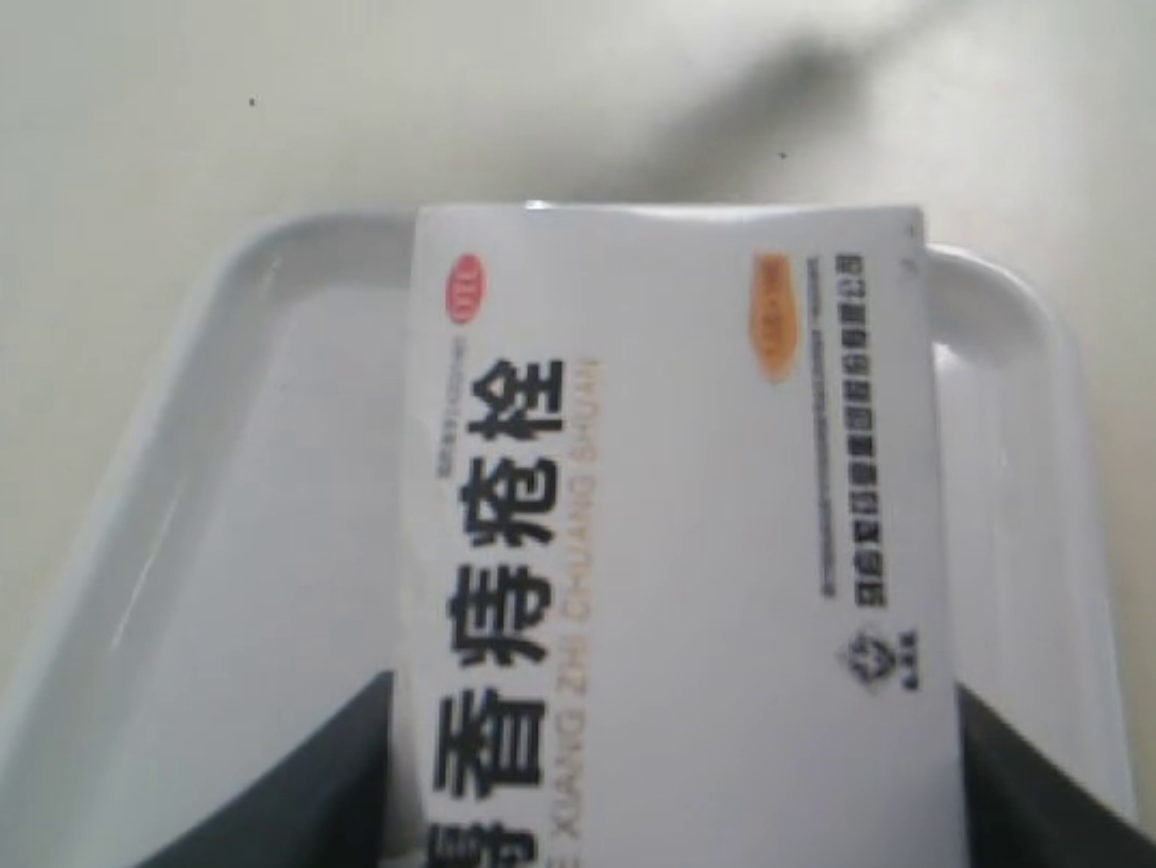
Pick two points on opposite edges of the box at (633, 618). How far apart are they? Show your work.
Real span ≈ 4.9 cm
Edge pixels: (403, 619), (946, 617)
Span in the image = √((946 - 403)² + (619 - 617)²) = 543 px
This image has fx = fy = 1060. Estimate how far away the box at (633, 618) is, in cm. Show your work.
Distance from the camera = focal length · real span / span in the image = 1060 · 4.9 / 543 = 9.6 cm
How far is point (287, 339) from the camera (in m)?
0.237
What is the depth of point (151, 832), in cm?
18.1
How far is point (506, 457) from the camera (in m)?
0.100
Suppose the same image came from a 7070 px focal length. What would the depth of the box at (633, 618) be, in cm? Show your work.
Distance from the camera = focal length · real span / span in the image = 7070 · 4.9 / 543 = 63.8 cm
